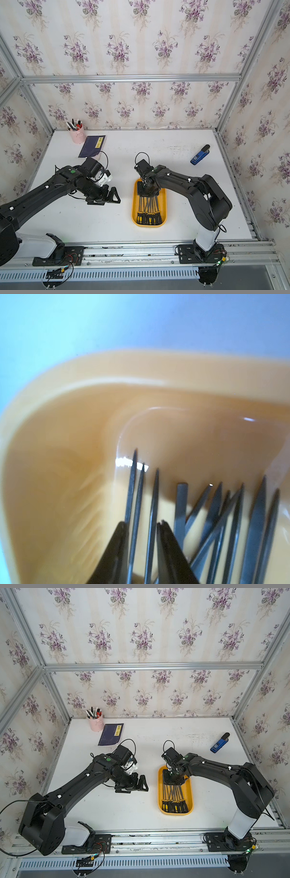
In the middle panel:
To point right at the grey file blades near column 180, row 507, I need to shift 0.026m right and 0.002m up.
The fingertips would draw even with the grey file blades near column 180, row 507 after a forward move of 0.014m.
